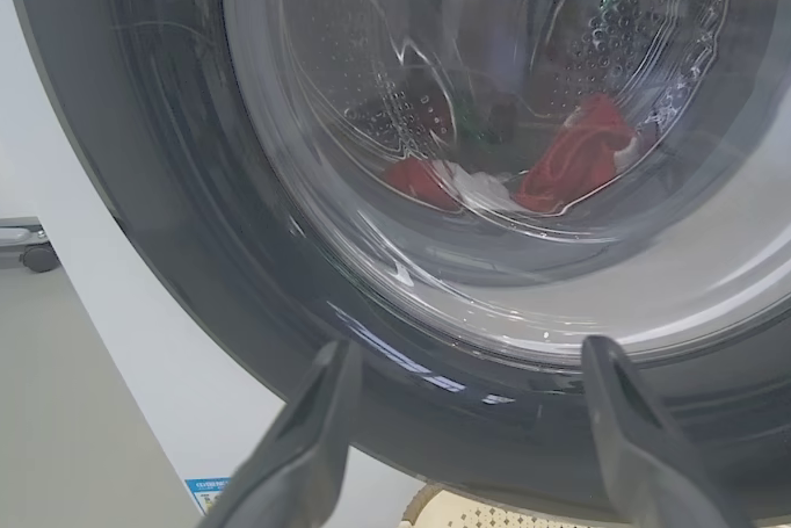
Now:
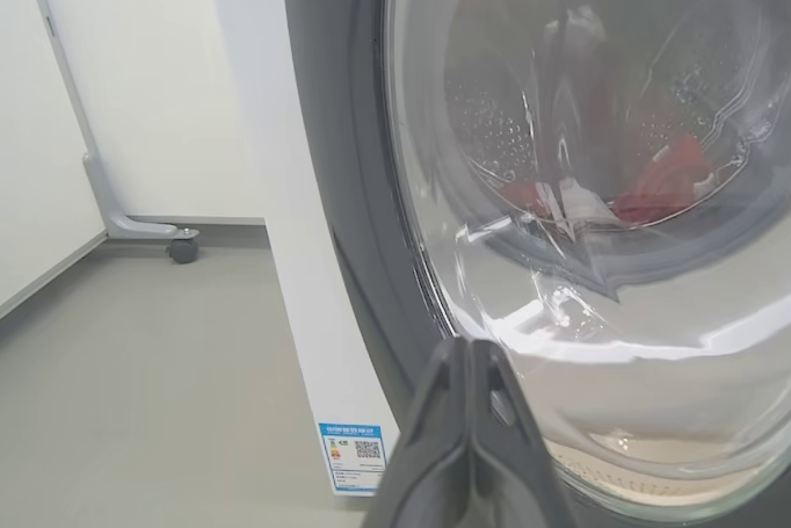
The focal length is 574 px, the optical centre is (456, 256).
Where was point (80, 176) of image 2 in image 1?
out of view
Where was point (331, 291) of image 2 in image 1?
[164, 325]
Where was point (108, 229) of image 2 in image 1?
out of view
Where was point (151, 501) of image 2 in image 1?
out of view
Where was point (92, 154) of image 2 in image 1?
out of view
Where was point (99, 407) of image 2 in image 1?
out of view
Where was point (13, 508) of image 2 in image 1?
out of view
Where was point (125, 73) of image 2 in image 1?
out of view
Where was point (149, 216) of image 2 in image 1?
out of view
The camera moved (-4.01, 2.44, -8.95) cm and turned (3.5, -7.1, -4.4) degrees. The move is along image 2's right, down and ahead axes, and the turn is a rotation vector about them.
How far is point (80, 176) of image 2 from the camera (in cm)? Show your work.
Same point in image 1: out of view, so can't triangulate
Depth: about 103.3 cm
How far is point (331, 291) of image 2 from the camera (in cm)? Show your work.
Same point in image 1: (164, 325)
Lens distortion: small
Without the rotation = (164, 325) rotated by (-3.5, 7.1, 4.4) degrees = (241, 337)
Disparity in x = 241 - 331 = -90 px
Pixels from centre = 241 - 456 = -215 px
Depth = (focal length * move right - pixels from centre * move ahead) / disparity = (574 * (-4.01) - (-215) * (-8.95)) / (-90) = (-2301.74 - 1924.25) / (-90) = -4225.99 / (-90) = 47.0 cm
